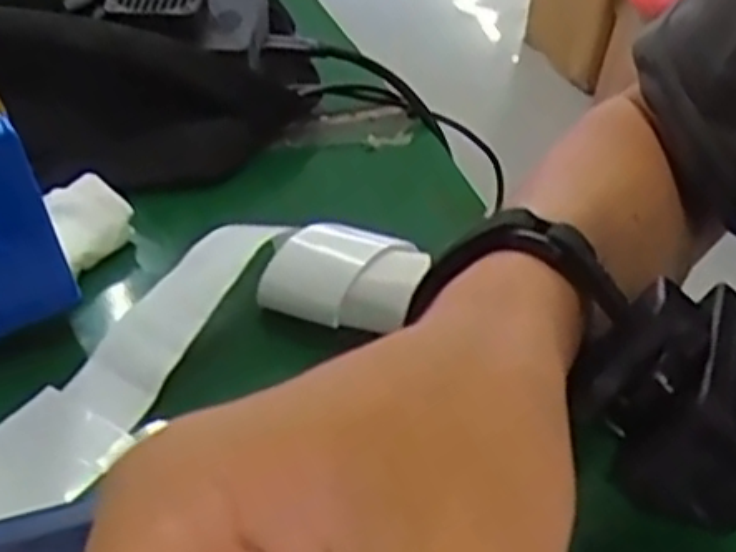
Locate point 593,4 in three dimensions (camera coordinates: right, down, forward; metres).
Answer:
(0.512, -0.616, 2.160)

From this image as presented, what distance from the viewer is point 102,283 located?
0.371 metres

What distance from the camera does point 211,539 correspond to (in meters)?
0.133

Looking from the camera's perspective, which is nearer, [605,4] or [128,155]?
[128,155]

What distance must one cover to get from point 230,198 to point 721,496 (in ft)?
0.903

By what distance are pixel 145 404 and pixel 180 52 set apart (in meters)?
0.176

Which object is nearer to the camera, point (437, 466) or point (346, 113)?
point (437, 466)

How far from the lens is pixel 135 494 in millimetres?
138

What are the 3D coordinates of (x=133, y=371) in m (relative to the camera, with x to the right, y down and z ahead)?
(-0.077, 0.032, 0.310)

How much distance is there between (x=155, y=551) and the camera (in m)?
0.129

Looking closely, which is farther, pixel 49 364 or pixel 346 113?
pixel 346 113

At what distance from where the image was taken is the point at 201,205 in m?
0.418

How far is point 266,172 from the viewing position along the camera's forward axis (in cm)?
43.9

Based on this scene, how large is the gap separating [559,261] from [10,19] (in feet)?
0.902

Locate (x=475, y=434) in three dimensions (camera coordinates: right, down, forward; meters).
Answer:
(0.018, 0.027, 0.161)

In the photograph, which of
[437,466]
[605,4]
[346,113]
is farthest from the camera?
[605,4]

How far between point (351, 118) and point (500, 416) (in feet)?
1.060

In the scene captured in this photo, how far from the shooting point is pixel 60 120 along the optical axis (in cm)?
41.9

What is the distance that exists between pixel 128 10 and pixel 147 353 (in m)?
0.188

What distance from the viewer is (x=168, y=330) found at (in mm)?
314

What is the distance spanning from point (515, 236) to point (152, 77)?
22.8cm

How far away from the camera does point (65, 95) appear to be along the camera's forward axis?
405 millimetres

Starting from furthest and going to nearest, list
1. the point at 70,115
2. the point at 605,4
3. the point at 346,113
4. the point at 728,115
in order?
the point at 605,4, the point at 346,113, the point at 70,115, the point at 728,115
